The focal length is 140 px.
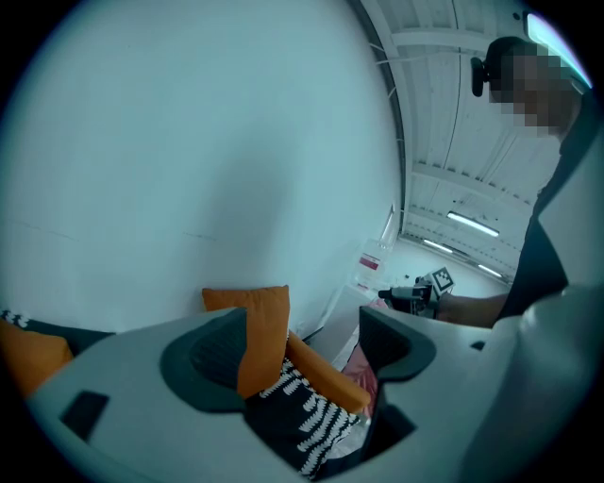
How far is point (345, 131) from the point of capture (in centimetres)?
65.9

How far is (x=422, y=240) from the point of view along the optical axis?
4799mm

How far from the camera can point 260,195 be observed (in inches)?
17.85

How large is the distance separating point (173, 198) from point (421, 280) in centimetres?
67.8

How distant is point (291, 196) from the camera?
55.1 centimetres

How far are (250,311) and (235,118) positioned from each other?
0.607 metres

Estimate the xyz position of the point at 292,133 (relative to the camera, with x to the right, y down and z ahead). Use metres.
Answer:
(-0.038, -0.386, 0.443)

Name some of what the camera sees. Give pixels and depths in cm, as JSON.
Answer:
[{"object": "pillow", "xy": [264, 335], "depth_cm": 47.3}]

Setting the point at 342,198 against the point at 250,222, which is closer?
the point at 250,222

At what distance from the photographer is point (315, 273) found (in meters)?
0.927

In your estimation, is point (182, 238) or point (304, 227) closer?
point (182, 238)

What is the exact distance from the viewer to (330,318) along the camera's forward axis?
4.065 ft

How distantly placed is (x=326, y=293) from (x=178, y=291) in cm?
111.8

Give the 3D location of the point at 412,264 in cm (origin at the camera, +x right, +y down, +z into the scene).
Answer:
(443.4, 98.8, 487.0)

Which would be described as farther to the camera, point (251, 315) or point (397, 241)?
point (397, 241)

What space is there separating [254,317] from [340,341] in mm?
1081

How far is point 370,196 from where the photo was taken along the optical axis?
1235 millimetres

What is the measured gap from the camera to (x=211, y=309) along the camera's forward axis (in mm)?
370
